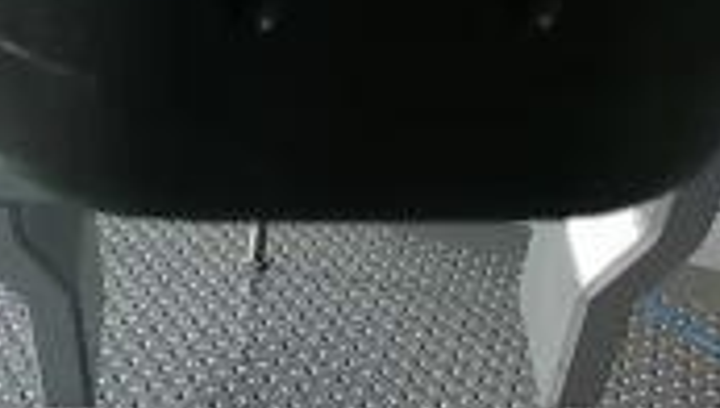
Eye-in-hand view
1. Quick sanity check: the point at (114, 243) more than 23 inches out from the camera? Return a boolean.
true
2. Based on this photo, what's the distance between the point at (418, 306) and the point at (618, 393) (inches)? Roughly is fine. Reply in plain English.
6 inches
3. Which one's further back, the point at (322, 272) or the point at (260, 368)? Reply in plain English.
the point at (322, 272)
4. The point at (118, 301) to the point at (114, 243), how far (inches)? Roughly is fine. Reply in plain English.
Approximately 3 inches.
